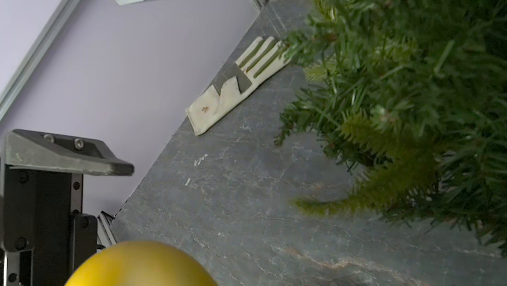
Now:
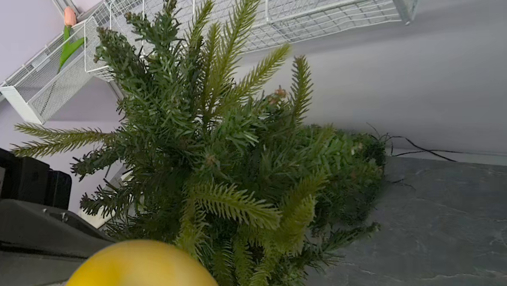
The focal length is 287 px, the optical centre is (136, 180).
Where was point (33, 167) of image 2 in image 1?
moved
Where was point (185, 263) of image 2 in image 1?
moved
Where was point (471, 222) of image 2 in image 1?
out of view
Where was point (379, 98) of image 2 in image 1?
out of view
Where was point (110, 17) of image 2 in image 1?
out of view
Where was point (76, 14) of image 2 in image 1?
out of view
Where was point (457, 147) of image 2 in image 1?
out of view
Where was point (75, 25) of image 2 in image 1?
out of view
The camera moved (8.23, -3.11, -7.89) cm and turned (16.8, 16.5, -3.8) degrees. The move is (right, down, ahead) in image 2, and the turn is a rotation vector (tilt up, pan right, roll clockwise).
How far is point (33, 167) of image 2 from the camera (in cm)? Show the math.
Same point in image 1: it moved, so can't triangulate
Estimated depth ≈ 16.9 cm
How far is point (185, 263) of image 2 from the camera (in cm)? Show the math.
Same point in image 1: it moved, so can't triangulate
Estimated depth ≈ 7.8 cm
